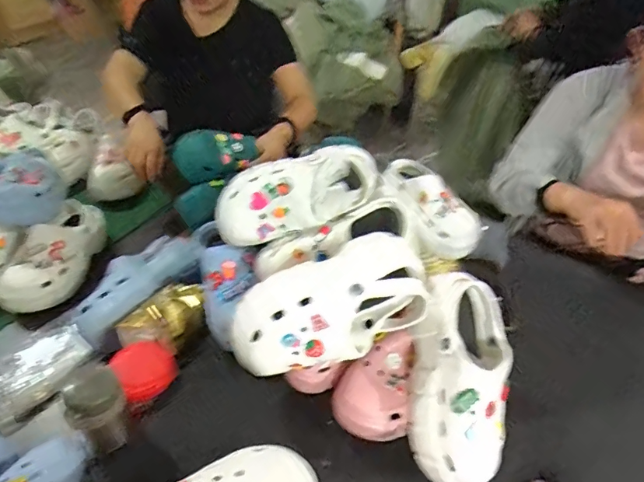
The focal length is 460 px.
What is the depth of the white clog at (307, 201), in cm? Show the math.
Edges: (214, 218), (379, 172)
Real size ~ 26.2 cm
Apparent size = sqrt((379 - 214)**2 + (218 - 172)**2) = 171 px
Distance from the camera = focal length * real size / apparent size = 460 * 26.2 / 171 = 70.5 cm
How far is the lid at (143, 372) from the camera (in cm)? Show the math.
Edges: (120, 382), (174, 355)
Real size ~ 8.8 cm
Apparent size = sqrt((174 - 120)**2 + (382 - 355)**2) = 60 px
Distance from the camera = focal length * real size / apparent size = 460 * 8.8 / 60 = 67.5 cm
